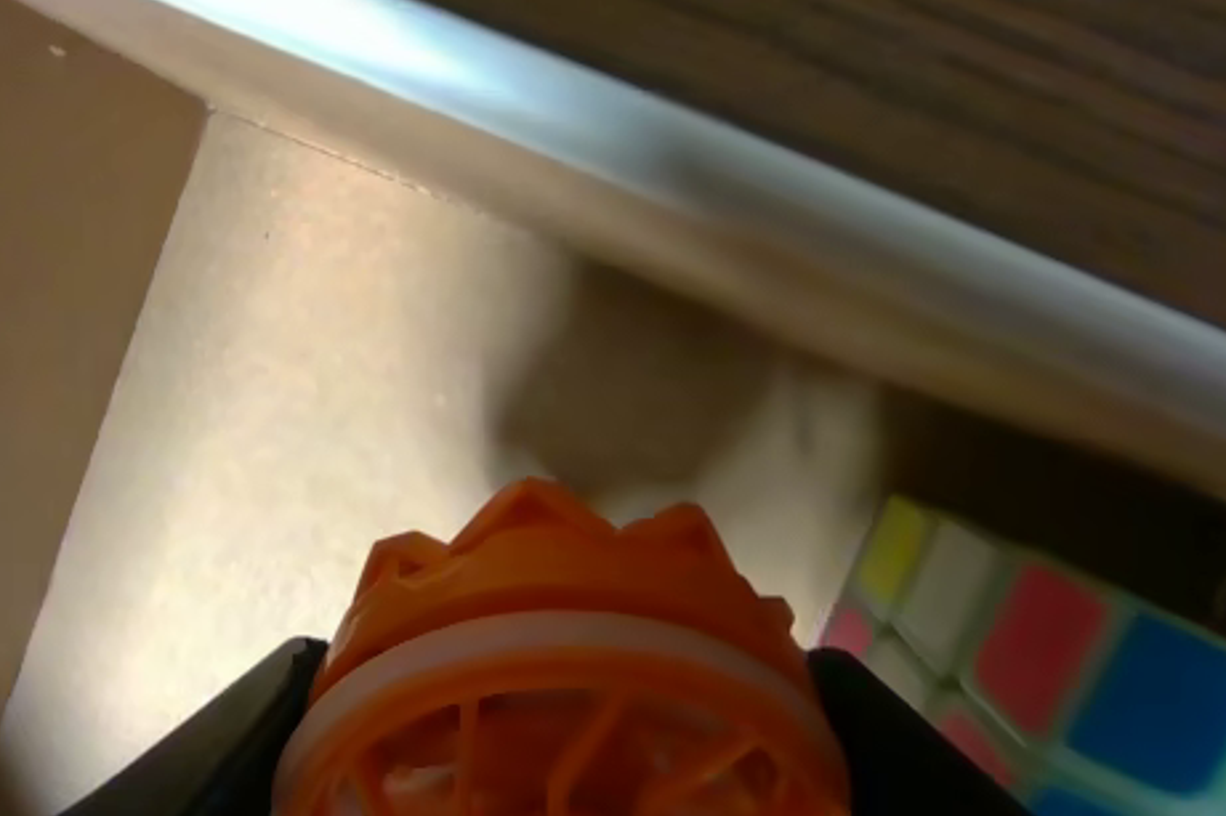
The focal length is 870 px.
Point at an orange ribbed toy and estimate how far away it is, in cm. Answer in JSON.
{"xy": [549, 617], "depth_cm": 7.3}
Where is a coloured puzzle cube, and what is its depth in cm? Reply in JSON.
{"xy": [1126, 705], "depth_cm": 8.2}
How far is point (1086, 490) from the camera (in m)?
0.14
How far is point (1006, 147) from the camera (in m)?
0.13
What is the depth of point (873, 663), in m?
0.12
